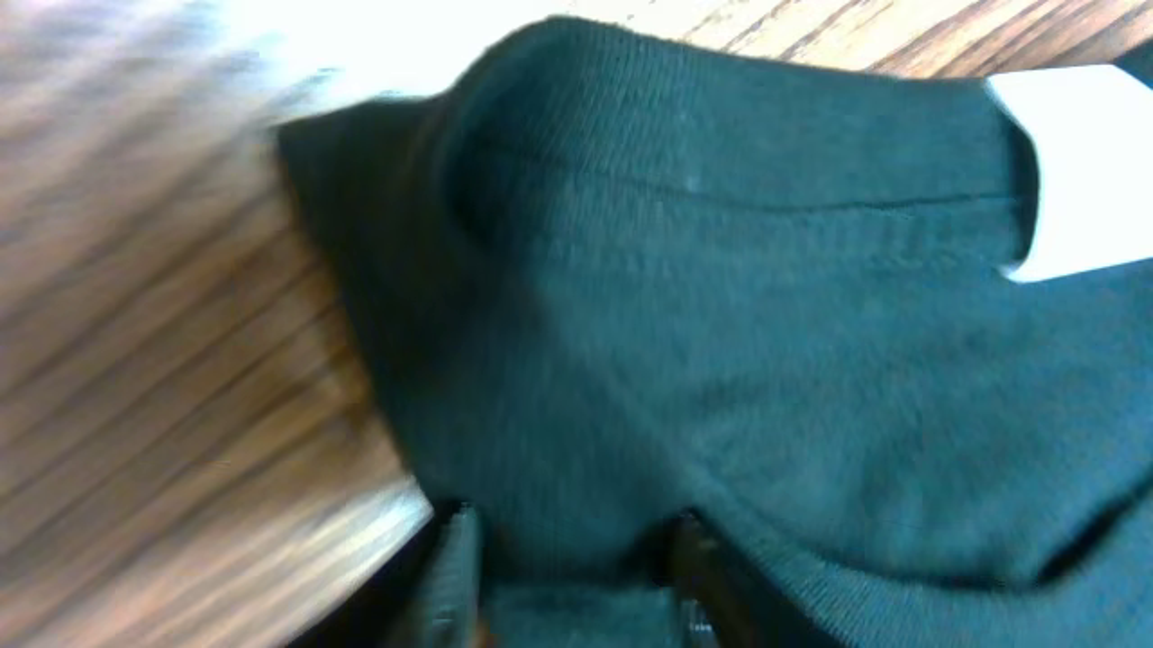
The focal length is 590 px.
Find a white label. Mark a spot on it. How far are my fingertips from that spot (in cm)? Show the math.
Where the fingertips would meet: at (572, 532), depth: about 9.5 cm
White label: at (1078, 108), depth: about 13.3 cm
Ahead = object depth - fingertip depth = 13.3 - 9.5 = 3.8 cm
Right of the fingertips: about 11.6 cm
Down from the fingertips: about -8.3 cm
Total distance = sqrt(ahead^2 + right^2 + down^2) = sqrt(3.8^2 + 11.6^2 + (-8.3)^2) = 14.8 cm
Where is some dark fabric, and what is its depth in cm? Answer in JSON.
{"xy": [667, 242], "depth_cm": 10.5}
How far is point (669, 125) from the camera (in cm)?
10.1
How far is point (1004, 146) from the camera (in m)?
0.129
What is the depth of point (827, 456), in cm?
12.8
